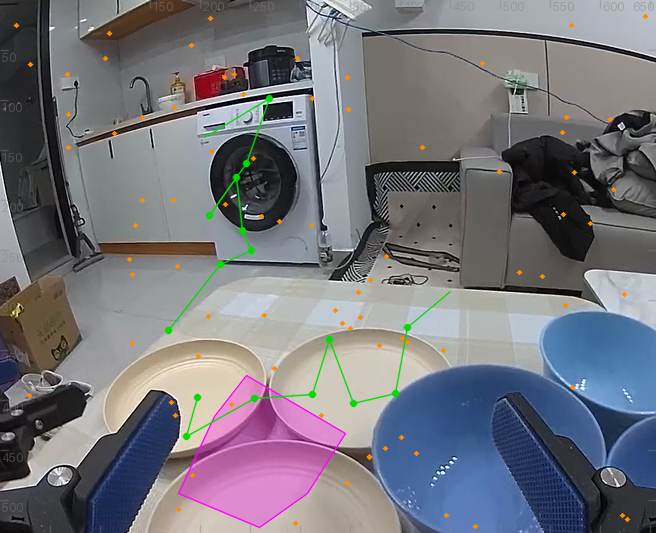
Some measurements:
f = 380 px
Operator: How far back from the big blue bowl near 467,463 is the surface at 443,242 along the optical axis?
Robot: ~196 centimetres
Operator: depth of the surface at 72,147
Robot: ~240 centimetres
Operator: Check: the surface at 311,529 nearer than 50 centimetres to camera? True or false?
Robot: true
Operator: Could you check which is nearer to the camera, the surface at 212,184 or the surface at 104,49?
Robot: the surface at 212,184
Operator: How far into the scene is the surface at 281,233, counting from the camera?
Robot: ~205 centimetres
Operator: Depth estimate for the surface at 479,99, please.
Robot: ~199 centimetres
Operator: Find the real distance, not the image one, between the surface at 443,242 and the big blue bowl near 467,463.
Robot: ~207 centimetres
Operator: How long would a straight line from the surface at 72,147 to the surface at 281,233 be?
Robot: ~195 centimetres
